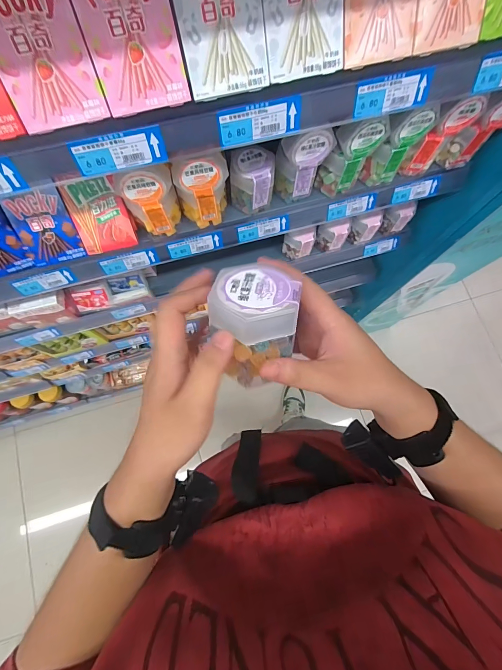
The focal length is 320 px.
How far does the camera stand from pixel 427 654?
0.185m

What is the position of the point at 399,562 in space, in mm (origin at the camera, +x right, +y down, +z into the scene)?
(116, 177, 249)

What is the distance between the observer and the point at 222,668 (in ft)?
0.666

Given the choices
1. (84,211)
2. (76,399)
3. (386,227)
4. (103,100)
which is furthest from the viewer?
(76,399)

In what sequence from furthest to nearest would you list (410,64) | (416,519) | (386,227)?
(386,227) > (410,64) > (416,519)

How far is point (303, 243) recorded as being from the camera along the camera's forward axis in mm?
742

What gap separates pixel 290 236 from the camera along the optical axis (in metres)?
0.735

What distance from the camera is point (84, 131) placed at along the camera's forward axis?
0.337 meters

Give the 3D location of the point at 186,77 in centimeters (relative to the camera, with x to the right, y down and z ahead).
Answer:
(-6.6, -26.3, 32.7)

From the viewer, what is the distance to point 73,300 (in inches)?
28.57

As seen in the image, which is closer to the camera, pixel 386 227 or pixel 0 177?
pixel 0 177

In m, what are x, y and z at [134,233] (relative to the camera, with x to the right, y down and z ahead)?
(-0.198, -0.173, 0.543)

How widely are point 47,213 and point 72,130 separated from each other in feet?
0.658

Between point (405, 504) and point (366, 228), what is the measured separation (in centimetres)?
61.8

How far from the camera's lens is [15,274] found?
0.536m

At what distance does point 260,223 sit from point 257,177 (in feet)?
0.312

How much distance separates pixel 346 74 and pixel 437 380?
176.7 centimetres

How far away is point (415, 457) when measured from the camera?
308 millimetres

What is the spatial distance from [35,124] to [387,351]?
1907 mm

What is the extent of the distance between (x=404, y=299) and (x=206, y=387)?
1.104 metres

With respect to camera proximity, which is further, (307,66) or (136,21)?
(307,66)

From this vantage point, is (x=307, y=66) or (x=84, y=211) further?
(x=84, y=211)

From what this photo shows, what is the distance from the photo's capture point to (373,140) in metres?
0.491
